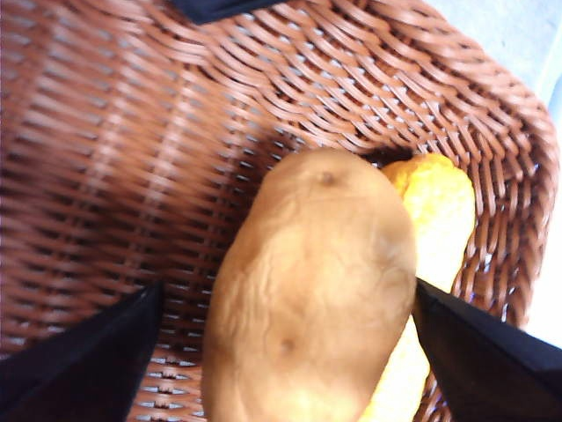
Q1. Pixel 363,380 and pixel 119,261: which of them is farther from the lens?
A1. pixel 119,261

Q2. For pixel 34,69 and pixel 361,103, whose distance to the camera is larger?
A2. pixel 361,103

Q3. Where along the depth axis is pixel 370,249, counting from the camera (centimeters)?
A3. around 10.5 centimeters

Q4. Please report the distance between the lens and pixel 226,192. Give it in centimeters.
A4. around 16.5 centimeters

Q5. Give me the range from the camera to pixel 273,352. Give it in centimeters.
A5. around 9.8 centimeters

